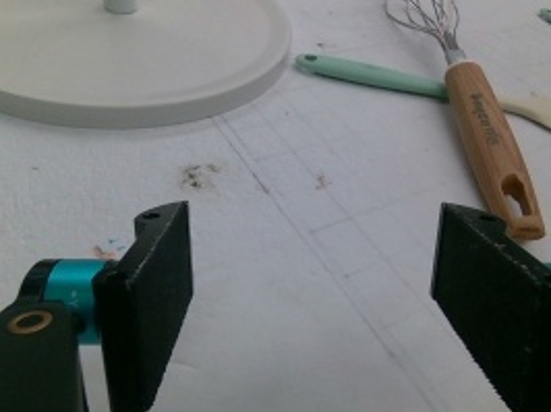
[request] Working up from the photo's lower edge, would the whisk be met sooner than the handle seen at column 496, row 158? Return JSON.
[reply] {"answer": "no"}
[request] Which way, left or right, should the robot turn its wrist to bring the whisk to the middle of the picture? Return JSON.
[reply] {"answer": "right"}
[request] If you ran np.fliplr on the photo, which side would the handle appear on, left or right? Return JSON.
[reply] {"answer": "left"}
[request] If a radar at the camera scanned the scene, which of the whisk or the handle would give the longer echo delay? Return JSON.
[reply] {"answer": "the whisk"}
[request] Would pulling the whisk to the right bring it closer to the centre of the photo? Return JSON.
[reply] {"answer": "no"}
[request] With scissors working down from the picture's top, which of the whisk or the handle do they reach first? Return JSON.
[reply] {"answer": "the whisk"}
